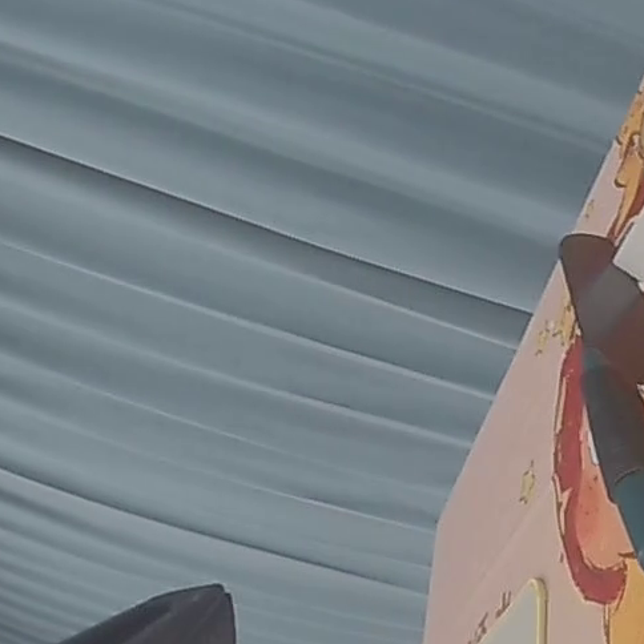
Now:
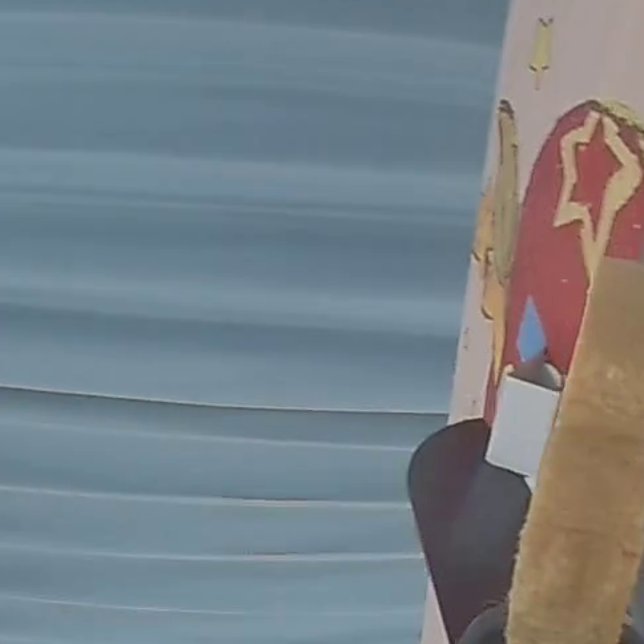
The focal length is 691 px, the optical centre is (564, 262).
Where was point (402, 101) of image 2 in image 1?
[561, 19]
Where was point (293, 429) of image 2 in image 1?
[380, 288]
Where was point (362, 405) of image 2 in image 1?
[448, 282]
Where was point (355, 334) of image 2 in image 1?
[461, 216]
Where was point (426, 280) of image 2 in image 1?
[537, 183]
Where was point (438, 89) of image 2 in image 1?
[595, 16]
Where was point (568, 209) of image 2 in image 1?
out of view
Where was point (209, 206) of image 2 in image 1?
[366, 68]
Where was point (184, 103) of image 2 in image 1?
out of view
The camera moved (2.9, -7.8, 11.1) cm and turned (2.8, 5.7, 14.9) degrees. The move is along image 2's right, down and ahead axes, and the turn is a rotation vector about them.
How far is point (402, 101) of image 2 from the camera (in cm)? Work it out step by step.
Match in image 1: (561, 19)
Lens distortion: too large to triangulate
Estimated depth: about 95.1 cm
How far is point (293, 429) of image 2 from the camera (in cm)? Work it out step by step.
Match in image 1: (380, 288)
Lens distortion: too large to triangulate
Estimated depth: about 117.1 cm
